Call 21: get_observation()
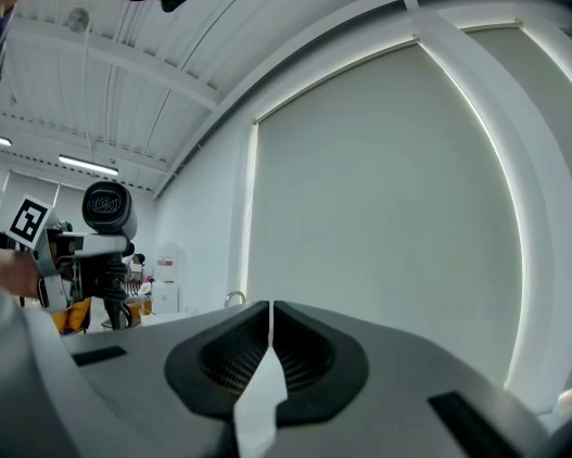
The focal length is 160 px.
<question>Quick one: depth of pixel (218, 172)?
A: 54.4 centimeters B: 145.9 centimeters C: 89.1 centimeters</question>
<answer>B</answer>
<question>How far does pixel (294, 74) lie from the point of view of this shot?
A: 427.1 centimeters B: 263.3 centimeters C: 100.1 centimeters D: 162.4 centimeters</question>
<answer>C</answer>
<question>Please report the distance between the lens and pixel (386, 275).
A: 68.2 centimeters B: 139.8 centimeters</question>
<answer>A</answer>
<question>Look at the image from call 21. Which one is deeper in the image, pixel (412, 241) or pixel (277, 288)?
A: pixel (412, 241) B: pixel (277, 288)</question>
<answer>B</answer>
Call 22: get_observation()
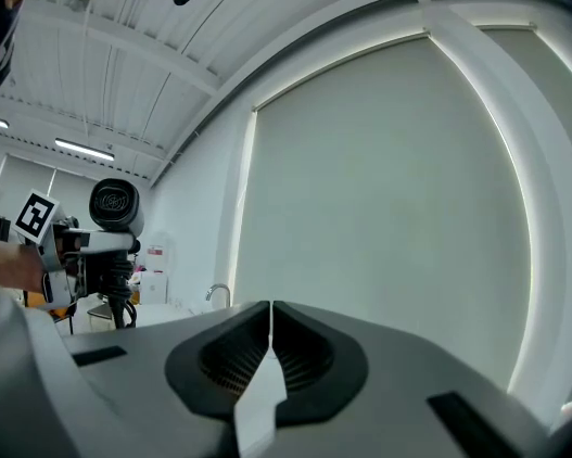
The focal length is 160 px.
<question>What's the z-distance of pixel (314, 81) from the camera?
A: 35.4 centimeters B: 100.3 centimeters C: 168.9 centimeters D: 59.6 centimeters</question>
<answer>B</answer>
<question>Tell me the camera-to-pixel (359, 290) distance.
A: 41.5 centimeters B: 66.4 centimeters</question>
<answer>B</answer>
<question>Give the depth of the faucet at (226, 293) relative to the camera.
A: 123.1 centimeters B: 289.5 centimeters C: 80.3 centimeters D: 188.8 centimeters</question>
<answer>C</answer>
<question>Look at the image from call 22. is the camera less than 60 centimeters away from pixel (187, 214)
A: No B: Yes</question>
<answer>A</answer>
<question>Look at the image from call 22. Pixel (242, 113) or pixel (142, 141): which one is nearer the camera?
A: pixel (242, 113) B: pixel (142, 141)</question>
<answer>A</answer>
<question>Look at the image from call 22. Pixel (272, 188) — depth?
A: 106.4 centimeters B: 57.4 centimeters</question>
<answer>A</answer>
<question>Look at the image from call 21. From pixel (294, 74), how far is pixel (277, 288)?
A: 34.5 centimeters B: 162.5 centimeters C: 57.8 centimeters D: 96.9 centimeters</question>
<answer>B</answer>
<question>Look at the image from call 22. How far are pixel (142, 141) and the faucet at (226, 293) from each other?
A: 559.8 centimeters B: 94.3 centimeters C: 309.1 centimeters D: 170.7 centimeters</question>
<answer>C</answer>
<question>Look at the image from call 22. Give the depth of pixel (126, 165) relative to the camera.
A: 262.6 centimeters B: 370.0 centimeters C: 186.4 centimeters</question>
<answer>A</answer>
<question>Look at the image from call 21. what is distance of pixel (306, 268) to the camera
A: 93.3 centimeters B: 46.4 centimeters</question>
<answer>A</answer>
